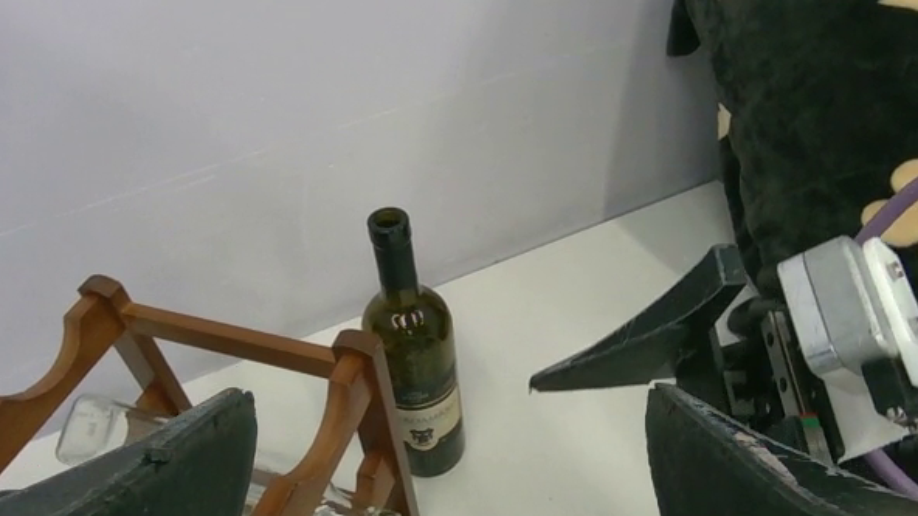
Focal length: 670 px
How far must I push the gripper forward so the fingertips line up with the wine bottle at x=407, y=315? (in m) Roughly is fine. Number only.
0.25
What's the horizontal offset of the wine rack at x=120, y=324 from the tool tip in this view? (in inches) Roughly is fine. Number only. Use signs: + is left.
+10
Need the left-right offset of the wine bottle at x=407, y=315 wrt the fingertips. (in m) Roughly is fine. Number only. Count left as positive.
+0.04
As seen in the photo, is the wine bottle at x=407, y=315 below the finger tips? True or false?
False
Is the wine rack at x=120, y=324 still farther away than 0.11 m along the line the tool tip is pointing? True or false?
True
